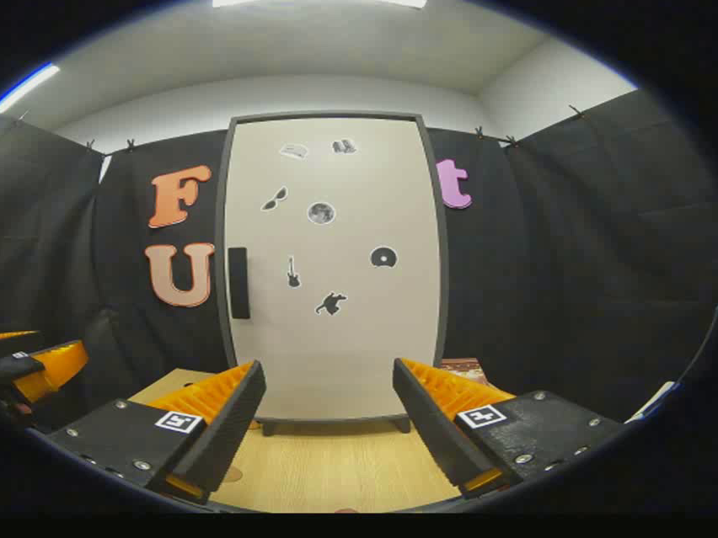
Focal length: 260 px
<question>What's the distance from my viewpoint to the tall cabinet seen at <334, 349>? Measure in centimeters. Round it. Just the number.</question>
<answer>39</answer>
<question>camera to the black handle seen at <238, 283> distance pls
Measure in centimeters. Round it. Just the number.</question>
<answer>37</answer>
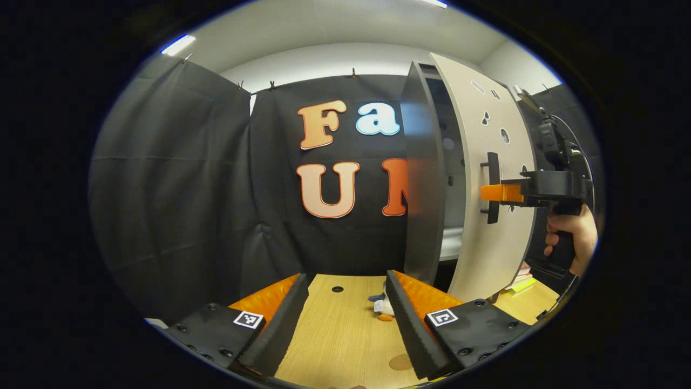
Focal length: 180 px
<question>What's the distance from my viewpoint to the small soft toy seen at <382, 305>? Measure in centimeters. Round it. Just the number.</question>
<answer>50</answer>
<question>camera to the spot at <447, 212> distance pls
Measure in centimeters. Round it. Just the number.</question>
<answer>65</answer>
